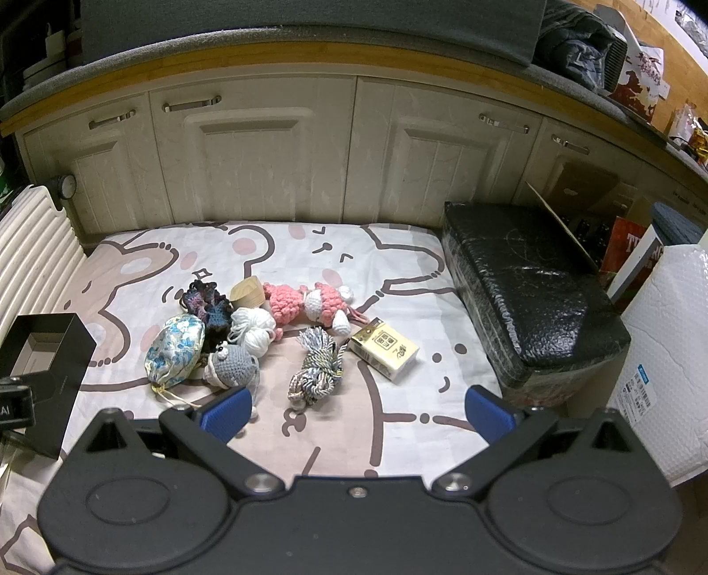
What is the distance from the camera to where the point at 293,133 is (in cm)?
48.9

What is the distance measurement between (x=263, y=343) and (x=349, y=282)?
7.60 inches

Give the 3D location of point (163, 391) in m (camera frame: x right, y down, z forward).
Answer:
(-0.242, 0.102, 0.345)

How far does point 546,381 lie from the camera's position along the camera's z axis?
0.412 meters

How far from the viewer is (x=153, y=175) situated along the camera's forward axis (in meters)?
0.499

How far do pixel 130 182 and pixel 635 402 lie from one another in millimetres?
971

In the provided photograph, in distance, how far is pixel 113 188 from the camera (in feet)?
1.615

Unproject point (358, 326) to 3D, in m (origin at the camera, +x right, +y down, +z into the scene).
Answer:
(-0.003, 0.027, 0.469)

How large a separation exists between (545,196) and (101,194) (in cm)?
94.3

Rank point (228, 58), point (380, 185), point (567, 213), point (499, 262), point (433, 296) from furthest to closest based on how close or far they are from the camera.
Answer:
point (567, 213) > point (380, 185) > point (433, 296) > point (499, 262) > point (228, 58)

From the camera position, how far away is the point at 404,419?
374 millimetres

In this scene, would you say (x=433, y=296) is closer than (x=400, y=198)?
Yes

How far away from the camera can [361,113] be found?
0.474 m

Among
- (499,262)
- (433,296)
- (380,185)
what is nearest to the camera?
(499,262)

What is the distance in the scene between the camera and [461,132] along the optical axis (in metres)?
0.505

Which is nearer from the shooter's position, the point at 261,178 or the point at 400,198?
the point at 261,178

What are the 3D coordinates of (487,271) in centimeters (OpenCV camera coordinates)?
(19.3, -5.5, 47.5)

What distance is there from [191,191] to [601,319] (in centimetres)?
75.3

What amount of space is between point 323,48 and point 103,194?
0.511 meters

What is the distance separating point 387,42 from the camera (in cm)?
35.4

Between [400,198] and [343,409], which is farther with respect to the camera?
[400,198]

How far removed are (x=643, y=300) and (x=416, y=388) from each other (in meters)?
0.406

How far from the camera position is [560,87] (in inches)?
15.62
